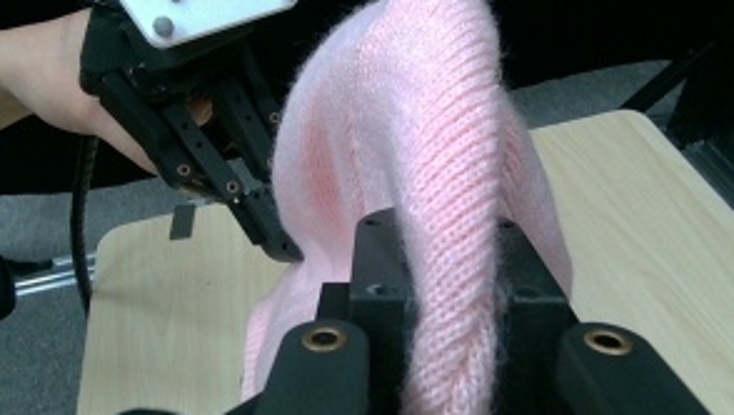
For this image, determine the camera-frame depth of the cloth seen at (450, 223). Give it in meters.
~0.081 metres
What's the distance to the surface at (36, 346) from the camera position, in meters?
~1.253 metres
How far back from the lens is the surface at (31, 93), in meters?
~0.271 metres
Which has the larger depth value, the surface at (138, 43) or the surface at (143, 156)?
the surface at (143, 156)
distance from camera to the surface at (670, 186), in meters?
~0.518 metres
